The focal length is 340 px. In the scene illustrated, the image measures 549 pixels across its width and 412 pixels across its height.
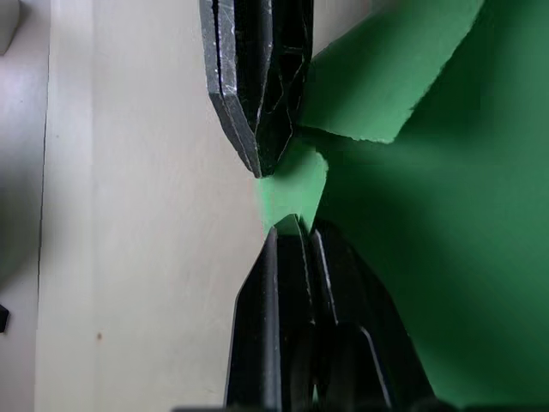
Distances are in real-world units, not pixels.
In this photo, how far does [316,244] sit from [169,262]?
87mm

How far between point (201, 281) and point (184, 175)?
0.155ft

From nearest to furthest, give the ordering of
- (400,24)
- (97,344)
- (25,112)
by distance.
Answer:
(400,24) < (97,344) < (25,112)

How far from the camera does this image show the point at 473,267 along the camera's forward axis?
84 millimetres

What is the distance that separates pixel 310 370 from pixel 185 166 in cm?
11.0

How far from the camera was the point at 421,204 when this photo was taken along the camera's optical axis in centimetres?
9.0

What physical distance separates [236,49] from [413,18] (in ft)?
0.151

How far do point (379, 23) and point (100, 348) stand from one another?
17.8 cm

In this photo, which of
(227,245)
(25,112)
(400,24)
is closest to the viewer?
(400,24)

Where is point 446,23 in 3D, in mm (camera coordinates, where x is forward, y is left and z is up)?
(80, -41, 44)

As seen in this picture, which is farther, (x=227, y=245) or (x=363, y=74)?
(x=227, y=245)

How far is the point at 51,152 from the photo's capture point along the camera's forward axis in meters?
0.207

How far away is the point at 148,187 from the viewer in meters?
0.160

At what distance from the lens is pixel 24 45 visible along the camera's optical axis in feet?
0.873

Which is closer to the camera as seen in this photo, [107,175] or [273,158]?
[273,158]

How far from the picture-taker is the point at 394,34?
89 mm

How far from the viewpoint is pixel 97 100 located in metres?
0.191

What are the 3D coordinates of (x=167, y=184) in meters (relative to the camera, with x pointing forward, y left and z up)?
(0.154, 0.049, 0.009)

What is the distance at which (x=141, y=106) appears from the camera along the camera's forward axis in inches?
6.74

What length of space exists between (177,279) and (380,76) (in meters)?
0.106

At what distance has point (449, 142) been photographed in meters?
0.087

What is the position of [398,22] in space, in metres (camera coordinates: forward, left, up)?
(0.089, -0.033, 0.049)

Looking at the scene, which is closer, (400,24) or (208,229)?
(400,24)
